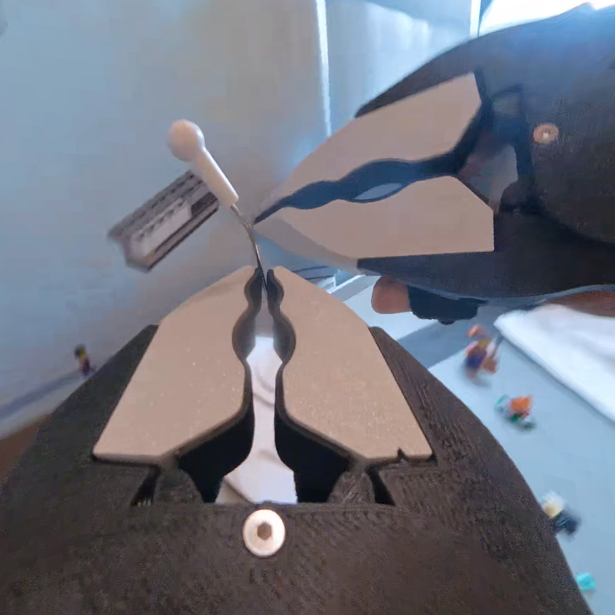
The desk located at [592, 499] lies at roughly 30 centimeters from the camera.
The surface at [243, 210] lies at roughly 14 centimeters from the camera.
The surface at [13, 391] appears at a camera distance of 10 centimeters.
